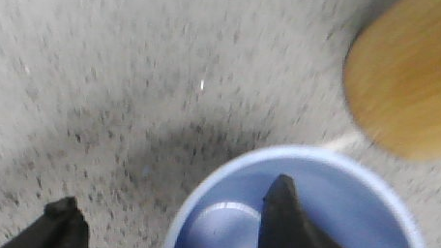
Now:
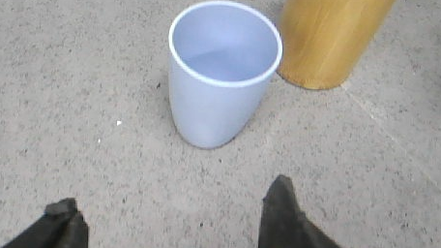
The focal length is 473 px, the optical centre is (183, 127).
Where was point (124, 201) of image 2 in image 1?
out of view
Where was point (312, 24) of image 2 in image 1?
out of view
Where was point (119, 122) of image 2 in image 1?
out of view
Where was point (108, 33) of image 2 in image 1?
[46, 55]
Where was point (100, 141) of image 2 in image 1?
out of view
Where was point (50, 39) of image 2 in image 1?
out of view
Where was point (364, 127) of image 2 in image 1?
out of view
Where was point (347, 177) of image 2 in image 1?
out of view
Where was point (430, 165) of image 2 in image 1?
out of view
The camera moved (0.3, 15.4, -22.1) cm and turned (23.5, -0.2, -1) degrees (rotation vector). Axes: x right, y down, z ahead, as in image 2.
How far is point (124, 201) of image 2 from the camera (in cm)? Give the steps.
In image 1: out of view, so can't triangulate
Depth by eye ≈ 36.4 cm
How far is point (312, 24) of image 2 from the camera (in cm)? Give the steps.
In image 1: out of view, so can't triangulate
Depth by eye ≈ 38.6 cm
